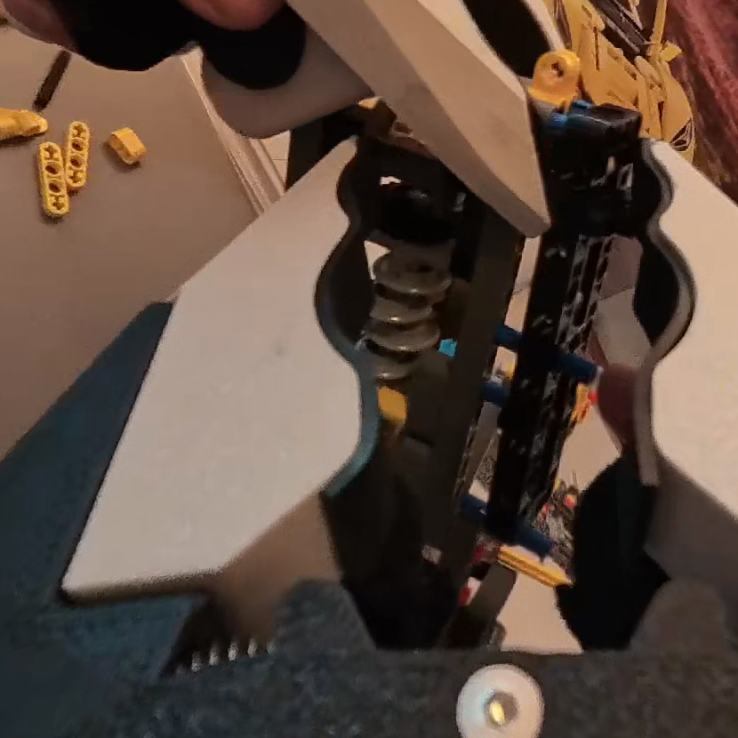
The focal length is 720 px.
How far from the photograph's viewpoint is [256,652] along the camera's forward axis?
77mm

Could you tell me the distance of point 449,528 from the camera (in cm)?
16.8

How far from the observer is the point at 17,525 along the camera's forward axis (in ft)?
0.26

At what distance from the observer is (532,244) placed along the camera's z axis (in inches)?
17.57

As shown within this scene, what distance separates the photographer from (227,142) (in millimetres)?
365
